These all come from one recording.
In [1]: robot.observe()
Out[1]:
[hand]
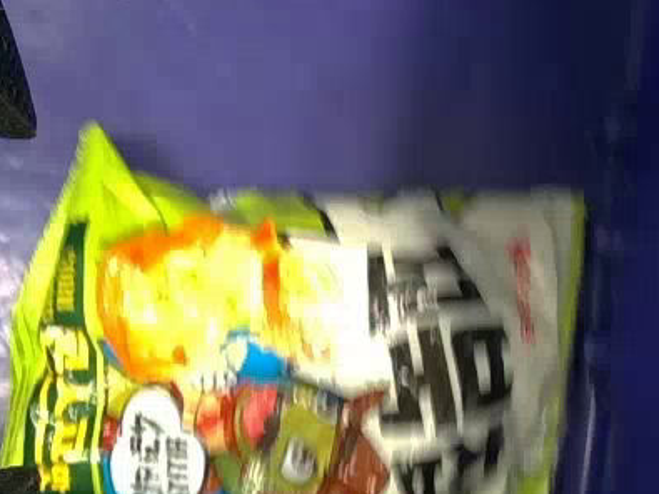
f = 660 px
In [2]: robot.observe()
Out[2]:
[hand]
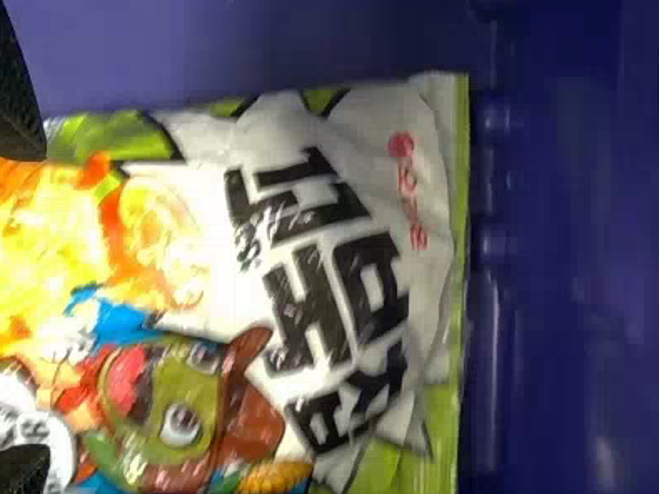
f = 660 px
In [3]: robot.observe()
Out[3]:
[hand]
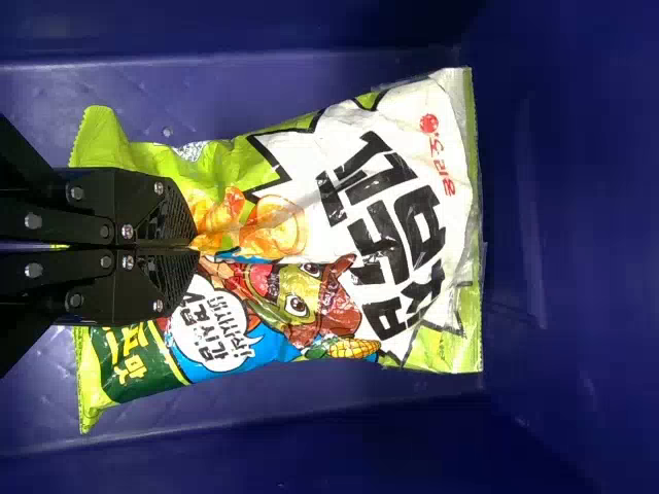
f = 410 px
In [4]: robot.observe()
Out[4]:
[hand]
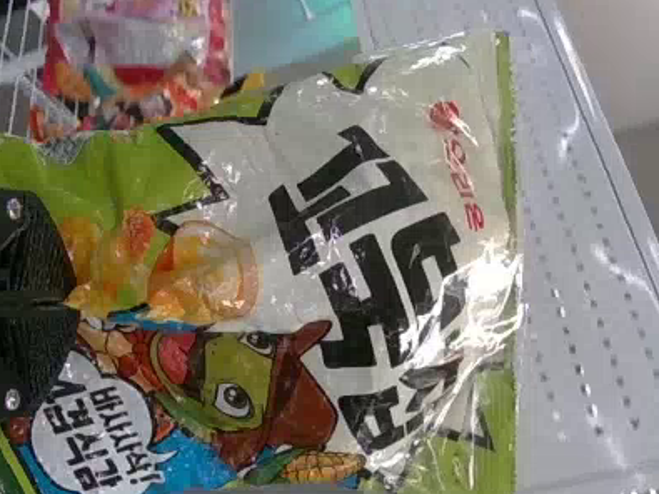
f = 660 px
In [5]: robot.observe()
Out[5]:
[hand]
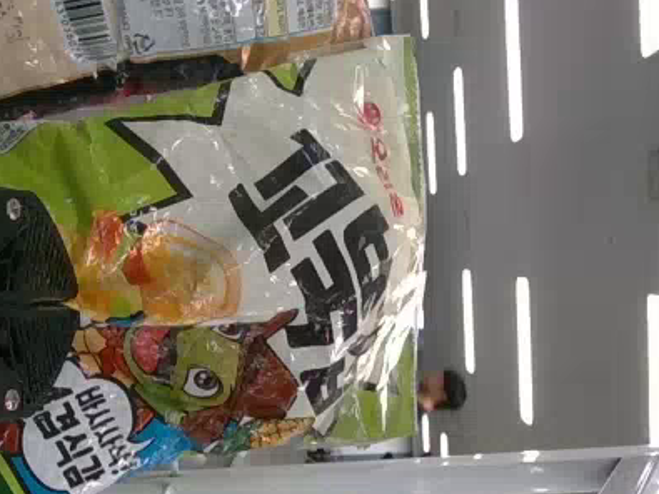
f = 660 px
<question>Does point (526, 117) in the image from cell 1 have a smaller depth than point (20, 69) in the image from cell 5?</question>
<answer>No</answer>
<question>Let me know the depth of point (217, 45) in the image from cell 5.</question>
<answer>249 mm</answer>
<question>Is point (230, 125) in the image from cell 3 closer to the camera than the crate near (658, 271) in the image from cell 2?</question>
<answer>No</answer>
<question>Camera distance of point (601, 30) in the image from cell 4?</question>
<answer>1916 mm</answer>
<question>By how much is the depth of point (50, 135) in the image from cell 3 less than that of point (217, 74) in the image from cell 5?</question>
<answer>50 mm</answer>
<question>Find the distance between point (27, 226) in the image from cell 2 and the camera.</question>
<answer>199 mm</answer>
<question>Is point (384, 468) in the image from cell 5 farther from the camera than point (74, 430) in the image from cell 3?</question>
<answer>Yes</answer>
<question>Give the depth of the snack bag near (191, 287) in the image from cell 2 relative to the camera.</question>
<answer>211 mm</answer>
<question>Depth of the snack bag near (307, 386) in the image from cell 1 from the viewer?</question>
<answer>249 mm</answer>
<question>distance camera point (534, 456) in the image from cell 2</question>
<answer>254 mm</answer>
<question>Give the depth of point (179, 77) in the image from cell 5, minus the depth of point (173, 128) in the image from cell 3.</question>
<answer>39 mm</answer>
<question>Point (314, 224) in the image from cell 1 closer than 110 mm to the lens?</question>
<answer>No</answer>
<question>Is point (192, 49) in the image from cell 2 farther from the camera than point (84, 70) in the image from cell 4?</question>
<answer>No</answer>
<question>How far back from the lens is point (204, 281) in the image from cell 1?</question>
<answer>247 mm</answer>
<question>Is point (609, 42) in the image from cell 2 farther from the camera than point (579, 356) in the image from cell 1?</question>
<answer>No</answer>
